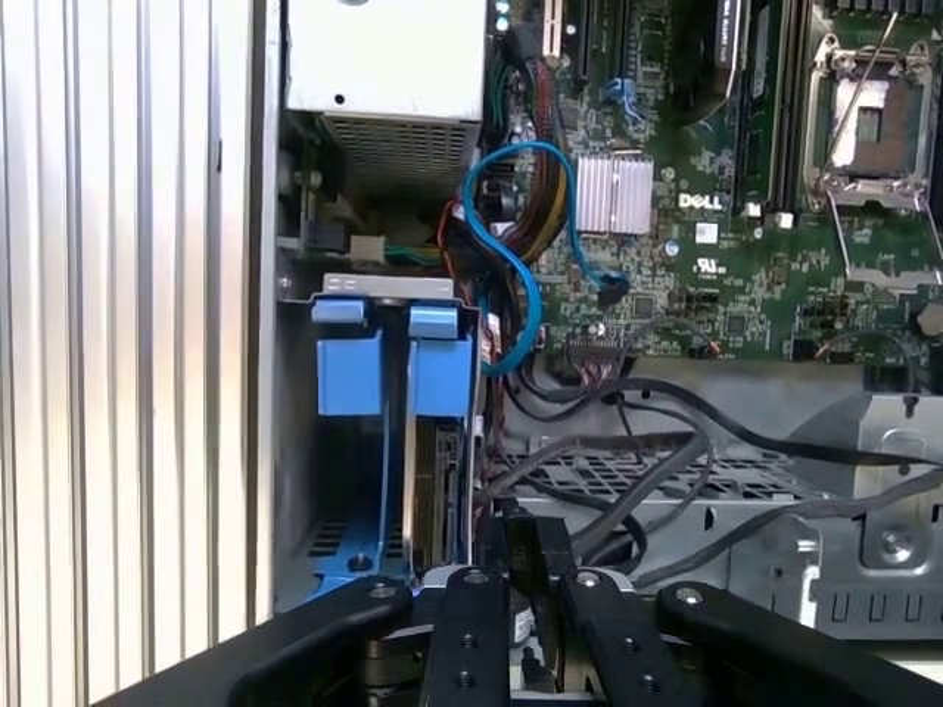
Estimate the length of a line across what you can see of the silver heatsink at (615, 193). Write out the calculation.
True size ~ 4.4 cm
Endpoints: (615, 155), (615, 233)
Apparent size = 233 - 155 = 78 px
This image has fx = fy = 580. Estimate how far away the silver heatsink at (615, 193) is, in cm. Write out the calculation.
Depth = focal length * true size / apparent size = 580 * 4.4 / 78 = 32.7 cm
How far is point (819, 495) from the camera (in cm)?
28.4
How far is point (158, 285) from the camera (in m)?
0.341
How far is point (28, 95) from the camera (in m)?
0.325
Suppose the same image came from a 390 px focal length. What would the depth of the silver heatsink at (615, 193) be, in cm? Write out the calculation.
Depth = focal length * true size / apparent size = 390 * 4.4 / 78 = 22.0 cm
